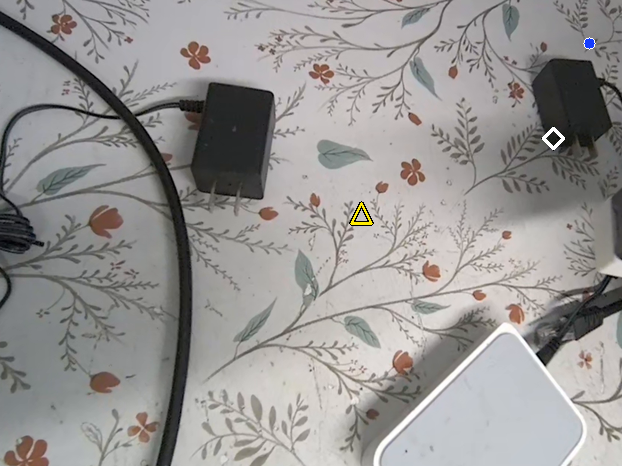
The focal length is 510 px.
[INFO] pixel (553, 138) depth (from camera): 33 centimeters
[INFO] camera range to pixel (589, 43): 38 centimeters
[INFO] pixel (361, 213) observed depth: 29 centimeters
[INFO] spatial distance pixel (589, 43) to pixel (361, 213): 24 centimeters
